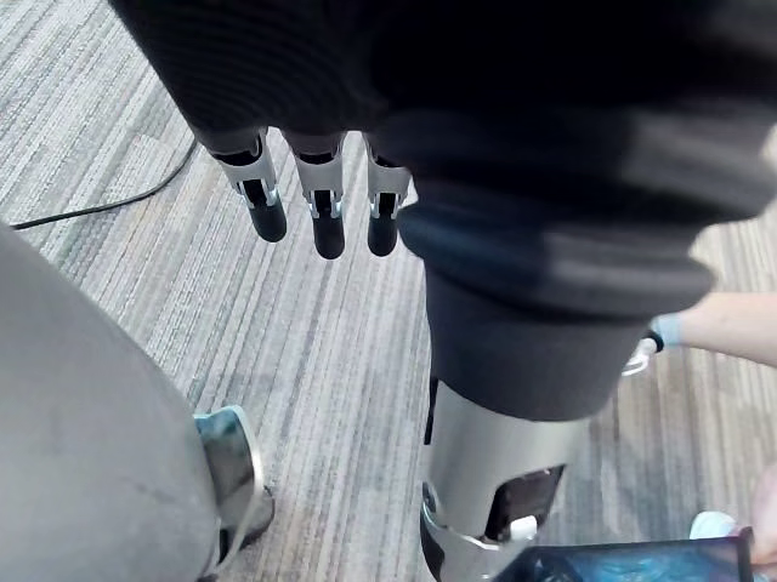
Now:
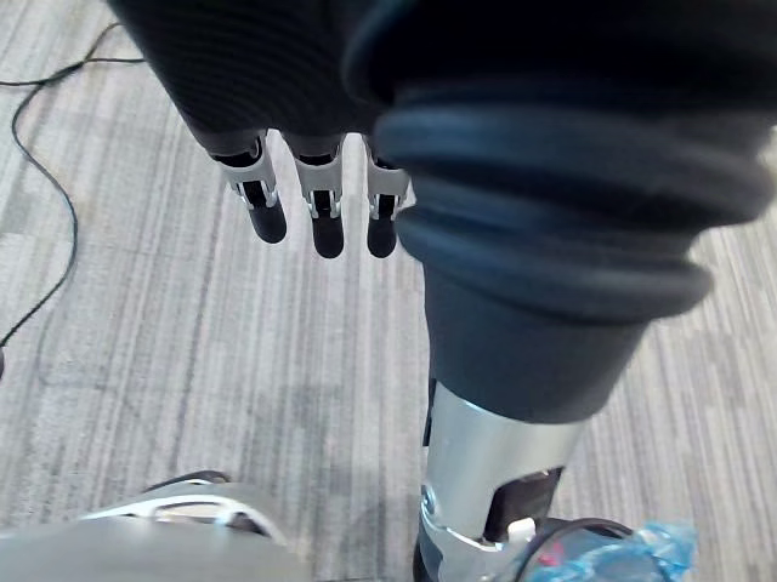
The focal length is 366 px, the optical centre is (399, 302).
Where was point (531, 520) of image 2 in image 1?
on the gripper
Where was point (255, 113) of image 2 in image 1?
on the gripper
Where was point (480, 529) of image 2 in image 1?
on the gripper
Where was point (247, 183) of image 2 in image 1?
on the gripper
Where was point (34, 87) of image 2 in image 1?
out of view
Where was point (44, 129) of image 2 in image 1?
hidden
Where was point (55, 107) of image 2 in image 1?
hidden
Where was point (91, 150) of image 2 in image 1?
hidden
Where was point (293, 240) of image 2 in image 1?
hidden
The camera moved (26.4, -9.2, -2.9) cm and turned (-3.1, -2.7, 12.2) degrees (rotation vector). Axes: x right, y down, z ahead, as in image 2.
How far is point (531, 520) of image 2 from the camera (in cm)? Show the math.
Same point in image 1: it moves with the camera, so can't triangulate
Estimated depth ≈ 8.5 cm
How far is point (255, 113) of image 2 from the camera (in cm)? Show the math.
Same point in image 1: it moves with the camera, so can't triangulate
Estimated depth ≈ 8.5 cm
